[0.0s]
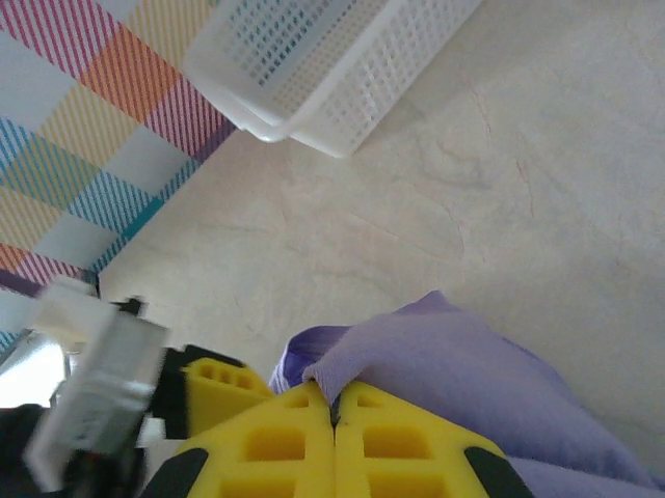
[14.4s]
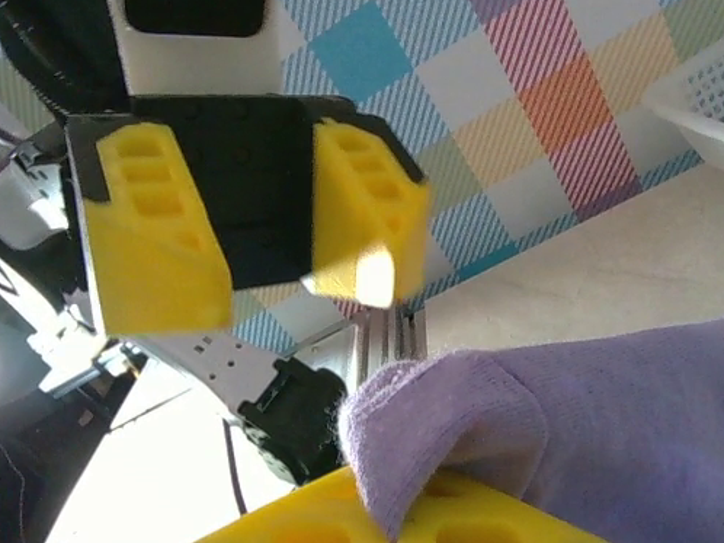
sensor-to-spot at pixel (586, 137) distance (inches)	26.8
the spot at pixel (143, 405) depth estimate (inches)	40.2
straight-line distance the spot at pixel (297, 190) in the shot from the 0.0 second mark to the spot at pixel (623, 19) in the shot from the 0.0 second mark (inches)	12.2
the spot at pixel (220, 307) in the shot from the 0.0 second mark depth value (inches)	17.2
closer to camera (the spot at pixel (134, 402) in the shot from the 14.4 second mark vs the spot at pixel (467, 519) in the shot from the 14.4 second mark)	spot at pixel (467, 519) in the shot from the 14.4 second mark
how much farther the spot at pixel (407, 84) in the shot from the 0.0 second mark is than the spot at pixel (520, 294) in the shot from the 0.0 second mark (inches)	4.4
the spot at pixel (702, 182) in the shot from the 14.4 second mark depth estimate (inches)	23.6
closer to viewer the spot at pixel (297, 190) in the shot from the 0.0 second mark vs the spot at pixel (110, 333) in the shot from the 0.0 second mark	spot at pixel (110, 333) in the shot from the 0.0 second mark
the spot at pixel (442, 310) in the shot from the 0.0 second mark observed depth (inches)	11.5
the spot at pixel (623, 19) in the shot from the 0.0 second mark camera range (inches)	12.1
